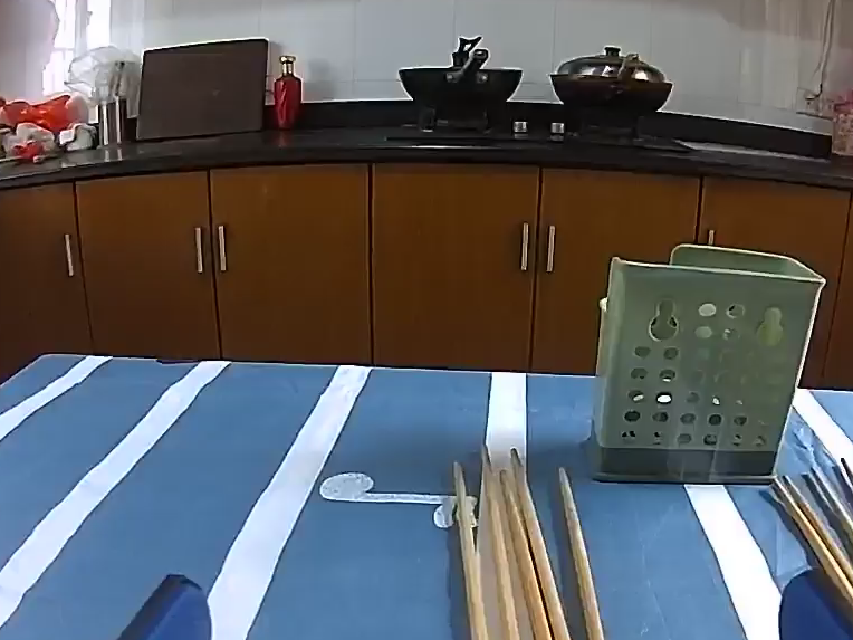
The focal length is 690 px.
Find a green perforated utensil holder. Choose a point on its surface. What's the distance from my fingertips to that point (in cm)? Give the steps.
Where the fingertips would meet: at (498, 570), depth ≈ 13.1 cm
Green perforated utensil holder: at (701, 387), depth ≈ 41.2 cm
Ahead = object depth - fingertip depth = 41.2 - 13.1 = 28.1 cm
Right of the fingertips ≈ 12.5 cm
Down from the fingertips ≈ -3.8 cm
Distance = √(ahead² + right² + down²) = √(28.1² + 12.5² + (-3.8)²) = 31.0 cm
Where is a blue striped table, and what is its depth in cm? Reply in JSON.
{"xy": [165, 557], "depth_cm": 33.3}
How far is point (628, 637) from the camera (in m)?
0.30
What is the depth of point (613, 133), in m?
1.69
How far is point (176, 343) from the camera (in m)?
1.58
